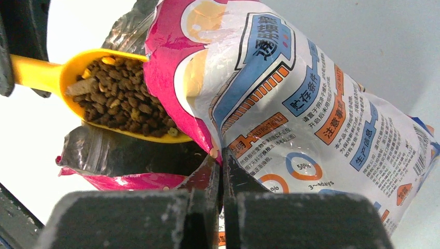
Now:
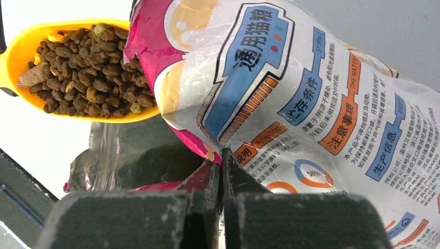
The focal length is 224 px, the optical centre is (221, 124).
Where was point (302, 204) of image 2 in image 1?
on the gripper
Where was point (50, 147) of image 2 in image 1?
[14, 137]
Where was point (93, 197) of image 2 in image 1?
on the gripper
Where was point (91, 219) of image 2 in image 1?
on the gripper
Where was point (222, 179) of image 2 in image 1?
on the gripper
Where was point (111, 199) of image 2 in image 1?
on the gripper
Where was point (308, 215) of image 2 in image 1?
on the gripper
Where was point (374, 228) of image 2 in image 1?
on the gripper
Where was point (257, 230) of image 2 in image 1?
on the gripper
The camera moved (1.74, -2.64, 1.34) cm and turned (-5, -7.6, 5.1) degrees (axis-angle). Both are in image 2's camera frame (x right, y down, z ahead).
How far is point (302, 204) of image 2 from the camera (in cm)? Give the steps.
Same point in image 1: it moves with the camera, so can't triangulate
Estimated depth ≈ 3.3 cm
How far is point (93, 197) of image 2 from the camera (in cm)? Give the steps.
Same point in image 1: it moves with the camera, so can't triangulate
Estimated depth ≈ 3.4 cm
